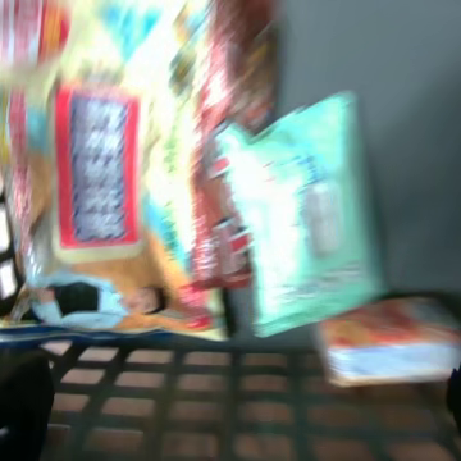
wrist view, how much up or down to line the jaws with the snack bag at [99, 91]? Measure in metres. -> Up: 0.041 meters
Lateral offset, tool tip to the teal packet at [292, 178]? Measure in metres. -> Right: 0.026 meters
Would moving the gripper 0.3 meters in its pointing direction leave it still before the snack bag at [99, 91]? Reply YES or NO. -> NO
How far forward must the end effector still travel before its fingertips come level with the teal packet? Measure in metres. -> 0.157 meters
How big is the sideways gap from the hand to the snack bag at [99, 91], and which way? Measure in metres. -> Left: 0.082 meters
